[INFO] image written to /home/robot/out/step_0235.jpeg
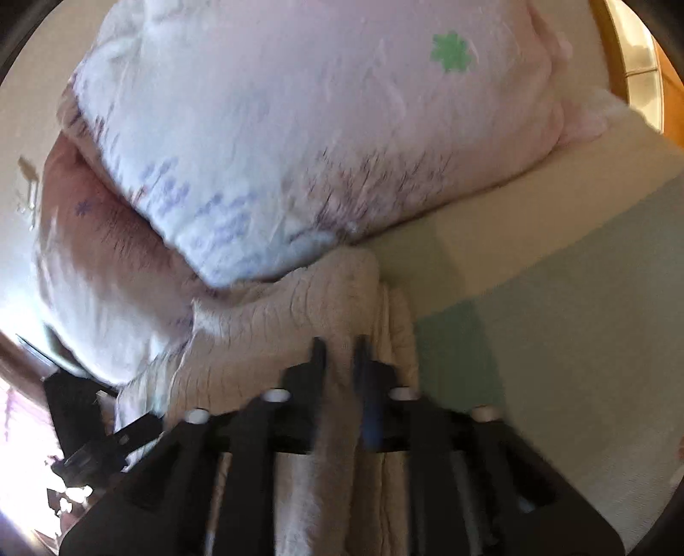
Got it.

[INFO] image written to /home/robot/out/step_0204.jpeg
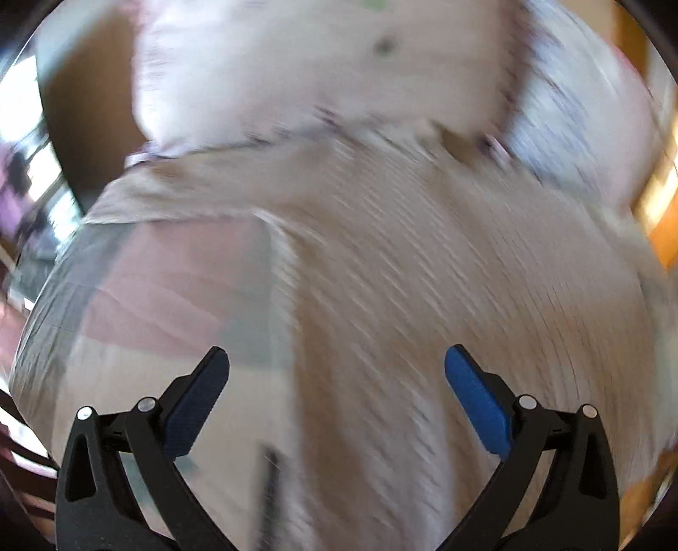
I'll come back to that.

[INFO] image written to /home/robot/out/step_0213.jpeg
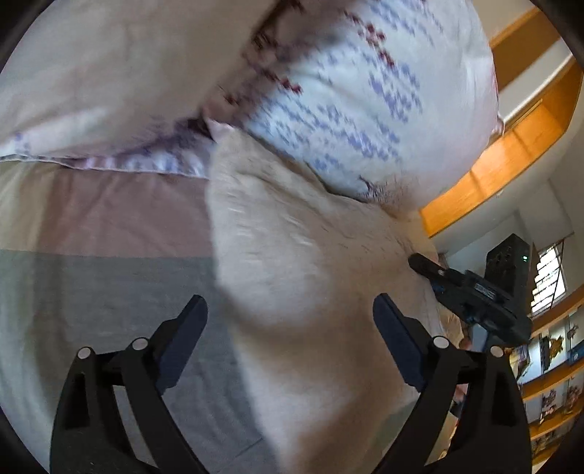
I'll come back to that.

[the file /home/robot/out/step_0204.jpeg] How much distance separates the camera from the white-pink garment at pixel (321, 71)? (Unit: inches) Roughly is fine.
approx. 10 inches
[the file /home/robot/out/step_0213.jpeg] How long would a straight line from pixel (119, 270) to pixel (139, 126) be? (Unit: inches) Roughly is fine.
approx. 4 inches
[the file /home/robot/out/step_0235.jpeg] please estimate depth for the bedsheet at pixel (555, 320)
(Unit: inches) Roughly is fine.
approx. 5 inches
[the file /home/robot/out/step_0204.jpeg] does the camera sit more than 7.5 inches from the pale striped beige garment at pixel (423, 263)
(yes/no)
yes
